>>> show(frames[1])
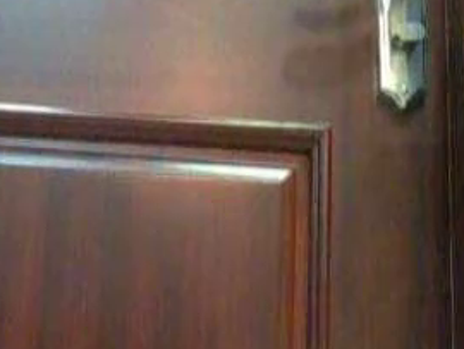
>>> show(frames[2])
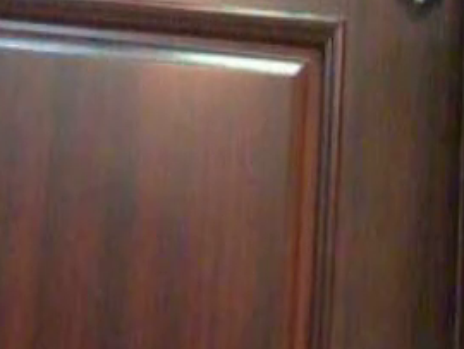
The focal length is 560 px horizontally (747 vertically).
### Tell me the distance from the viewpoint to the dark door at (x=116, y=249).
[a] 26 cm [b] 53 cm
b

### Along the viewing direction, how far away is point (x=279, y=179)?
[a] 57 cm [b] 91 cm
a

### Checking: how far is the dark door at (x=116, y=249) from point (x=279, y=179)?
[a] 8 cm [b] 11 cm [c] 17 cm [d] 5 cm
c

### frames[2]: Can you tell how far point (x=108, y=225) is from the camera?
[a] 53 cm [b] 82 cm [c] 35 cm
a

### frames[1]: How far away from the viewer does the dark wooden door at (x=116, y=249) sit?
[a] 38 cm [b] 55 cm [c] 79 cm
b

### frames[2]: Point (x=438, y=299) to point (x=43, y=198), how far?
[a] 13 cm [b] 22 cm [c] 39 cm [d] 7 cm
c

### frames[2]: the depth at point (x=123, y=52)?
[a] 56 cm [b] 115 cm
a

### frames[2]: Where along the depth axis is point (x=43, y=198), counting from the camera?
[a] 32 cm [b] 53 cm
b

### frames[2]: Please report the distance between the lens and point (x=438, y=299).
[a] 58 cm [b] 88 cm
a

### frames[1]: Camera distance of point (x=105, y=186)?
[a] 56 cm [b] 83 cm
a

